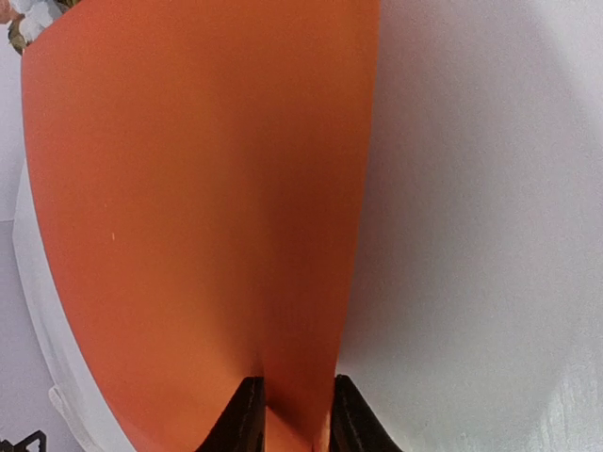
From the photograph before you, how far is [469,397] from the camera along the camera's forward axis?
0.254 feet

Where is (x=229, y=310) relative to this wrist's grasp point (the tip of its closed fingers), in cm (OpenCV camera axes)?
(-2.5, -2.2, 1.4)

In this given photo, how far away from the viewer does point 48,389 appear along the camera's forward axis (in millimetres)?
547

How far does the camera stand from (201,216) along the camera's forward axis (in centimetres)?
10.7

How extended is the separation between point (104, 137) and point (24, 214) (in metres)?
0.49

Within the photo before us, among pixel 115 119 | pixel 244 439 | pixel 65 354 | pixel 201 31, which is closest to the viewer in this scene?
pixel 244 439

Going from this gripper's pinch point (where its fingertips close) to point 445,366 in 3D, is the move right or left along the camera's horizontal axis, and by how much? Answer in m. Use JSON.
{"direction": "right", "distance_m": 0.041}

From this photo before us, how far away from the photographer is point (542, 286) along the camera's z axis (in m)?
0.06

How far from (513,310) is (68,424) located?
88.4cm

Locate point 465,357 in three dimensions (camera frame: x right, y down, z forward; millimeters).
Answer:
(48, 37, 78)

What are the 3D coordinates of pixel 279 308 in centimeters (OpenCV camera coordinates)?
(-0.5, 2.5, 9.8)

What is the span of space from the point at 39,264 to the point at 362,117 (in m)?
0.51

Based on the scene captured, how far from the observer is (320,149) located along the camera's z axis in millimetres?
84

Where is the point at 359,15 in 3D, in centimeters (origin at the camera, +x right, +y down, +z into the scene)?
(1.8, -6.0, 7.8)

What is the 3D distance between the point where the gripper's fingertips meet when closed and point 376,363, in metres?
0.03

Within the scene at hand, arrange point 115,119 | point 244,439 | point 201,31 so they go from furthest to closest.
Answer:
point 115,119 > point 201,31 > point 244,439

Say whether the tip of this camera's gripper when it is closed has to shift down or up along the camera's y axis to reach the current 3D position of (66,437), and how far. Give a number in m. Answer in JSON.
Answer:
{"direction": "down", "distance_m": 0.450}

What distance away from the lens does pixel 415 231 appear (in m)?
0.08

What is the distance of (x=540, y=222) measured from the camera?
2.50 inches

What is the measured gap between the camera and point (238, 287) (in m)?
0.10

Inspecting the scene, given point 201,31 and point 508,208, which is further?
point 201,31

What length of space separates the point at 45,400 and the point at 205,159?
0.82 meters

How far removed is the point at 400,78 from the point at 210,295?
0.307 feet

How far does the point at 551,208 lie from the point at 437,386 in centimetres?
6.0

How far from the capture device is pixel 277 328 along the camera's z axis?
99 millimetres

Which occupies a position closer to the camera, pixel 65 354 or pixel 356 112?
pixel 356 112
